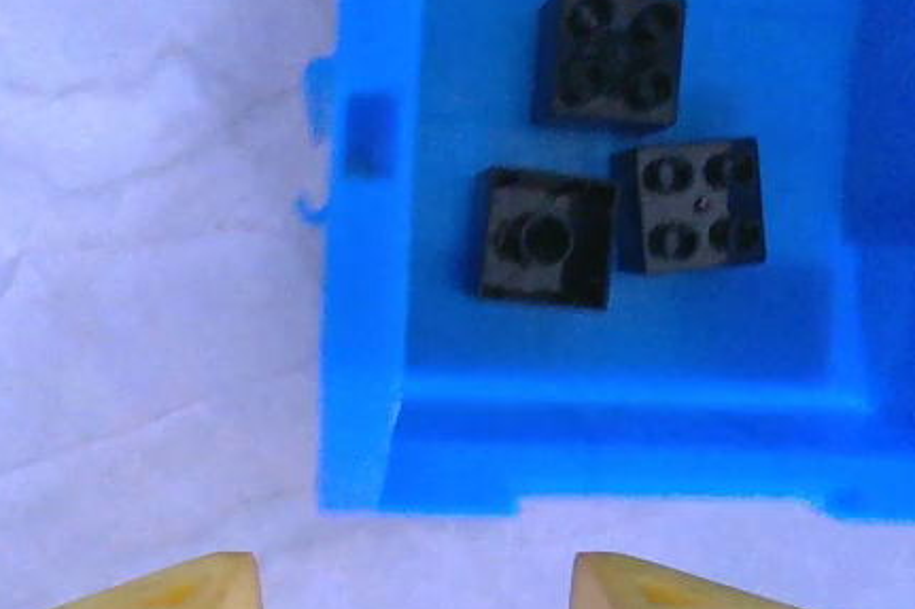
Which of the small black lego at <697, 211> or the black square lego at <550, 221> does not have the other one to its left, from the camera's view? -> the black square lego
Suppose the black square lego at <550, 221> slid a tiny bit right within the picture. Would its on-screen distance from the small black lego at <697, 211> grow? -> no
